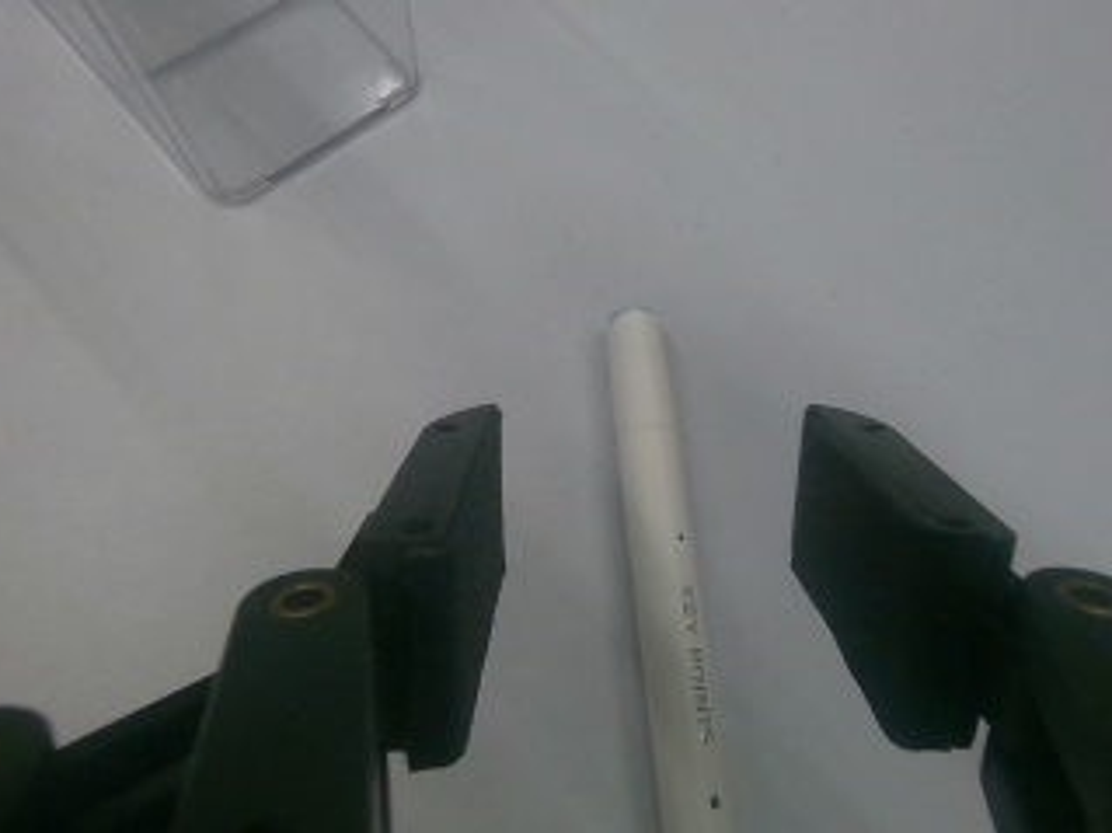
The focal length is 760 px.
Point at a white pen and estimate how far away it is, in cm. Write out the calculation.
Pixel: (688, 730)
Endpoints: (631, 577), (696, 569)
Apparent size = sqrt((696 - 631)^2 + (577 - 569)^2) = 65 px
True size ≈ 1.3 cm
Distance = focal length * true size / apparent size = 760 * 1.3 / 65 = 15.2 cm
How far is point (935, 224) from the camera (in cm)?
19.5
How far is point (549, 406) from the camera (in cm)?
16.8
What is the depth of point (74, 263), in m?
0.166
